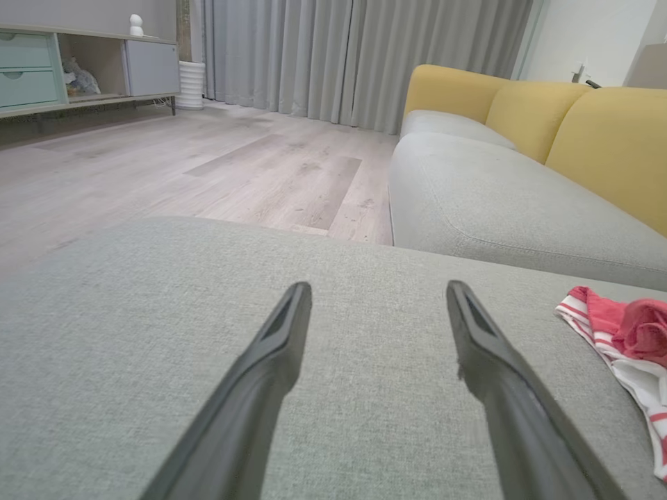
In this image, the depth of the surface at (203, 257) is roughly 0.3 meters.
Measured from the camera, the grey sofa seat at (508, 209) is 0.6 meters away.
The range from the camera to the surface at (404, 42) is 3.1 meters.
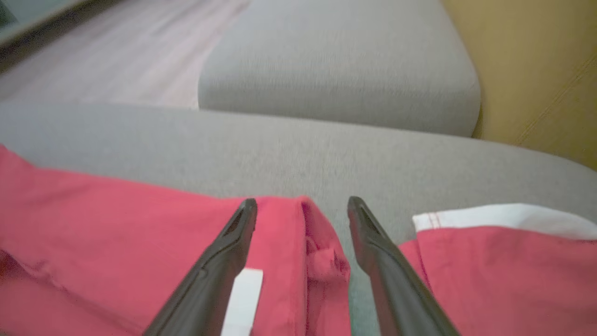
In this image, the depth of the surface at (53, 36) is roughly 1.6 meters.
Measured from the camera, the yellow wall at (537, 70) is 0.3 meters away.
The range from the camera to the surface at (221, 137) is 0.3 meters.
